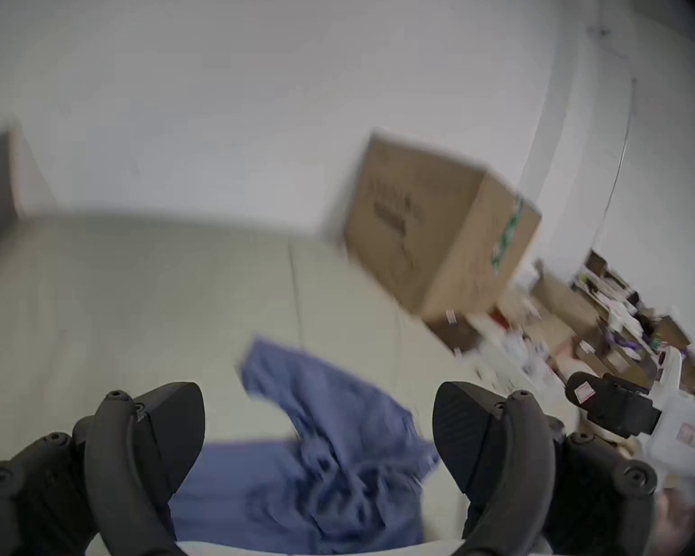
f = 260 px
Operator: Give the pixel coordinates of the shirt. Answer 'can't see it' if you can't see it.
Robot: column 320, row 454
